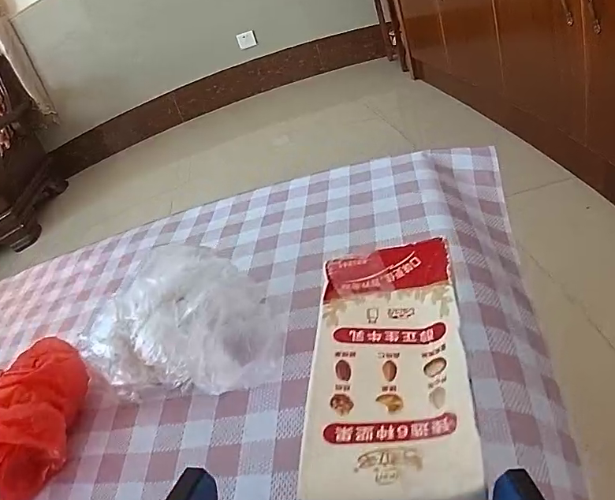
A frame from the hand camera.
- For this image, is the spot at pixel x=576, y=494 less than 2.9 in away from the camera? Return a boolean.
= False
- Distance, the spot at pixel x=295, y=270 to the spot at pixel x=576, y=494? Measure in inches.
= 7.0
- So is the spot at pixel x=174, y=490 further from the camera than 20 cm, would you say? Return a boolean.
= False
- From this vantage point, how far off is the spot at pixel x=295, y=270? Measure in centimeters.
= 26.2
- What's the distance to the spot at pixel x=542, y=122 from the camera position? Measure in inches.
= 45.6
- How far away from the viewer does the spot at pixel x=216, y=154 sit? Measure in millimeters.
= 1904
